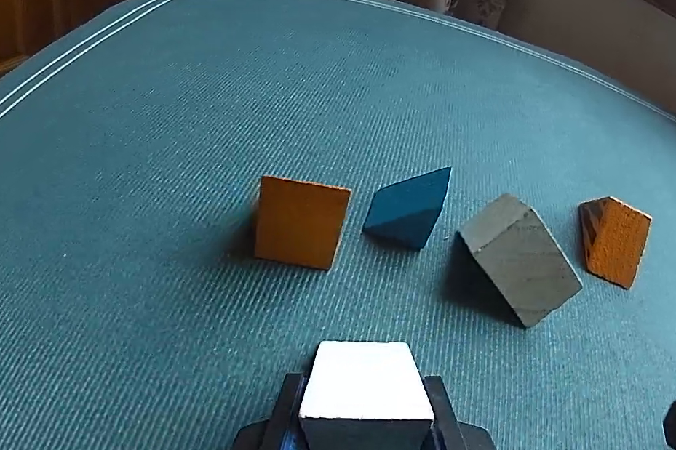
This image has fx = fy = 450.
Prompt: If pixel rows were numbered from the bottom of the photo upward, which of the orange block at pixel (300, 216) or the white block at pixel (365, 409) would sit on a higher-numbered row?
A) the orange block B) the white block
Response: A

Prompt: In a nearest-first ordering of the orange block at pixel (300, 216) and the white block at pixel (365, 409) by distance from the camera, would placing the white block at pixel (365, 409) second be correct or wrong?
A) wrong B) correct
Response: A

